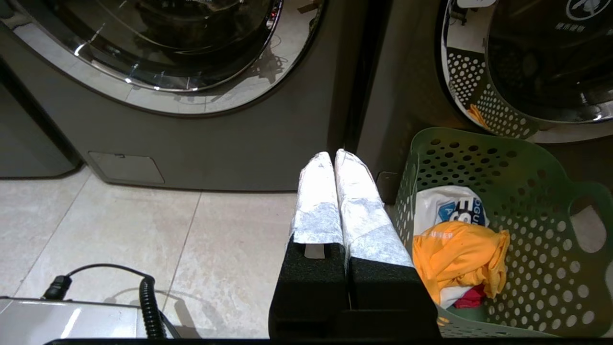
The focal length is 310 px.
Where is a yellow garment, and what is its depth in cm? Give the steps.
Position in the image: (458, 248)
Edges: (458, 221), (465, 286)
Apparent size = √((465 - 458)² + (286 - 221)²) = 65 px
Actual size ≈ 13.1 cm
Distance from the camera = focal length · actual size / apparent size = 310 · 13.1 / 65 = 62.5 cm
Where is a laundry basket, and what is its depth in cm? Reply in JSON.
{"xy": [554, 301], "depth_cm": 53.7}
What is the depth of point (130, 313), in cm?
44.1
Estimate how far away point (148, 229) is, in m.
0.797
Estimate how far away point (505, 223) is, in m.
0.696
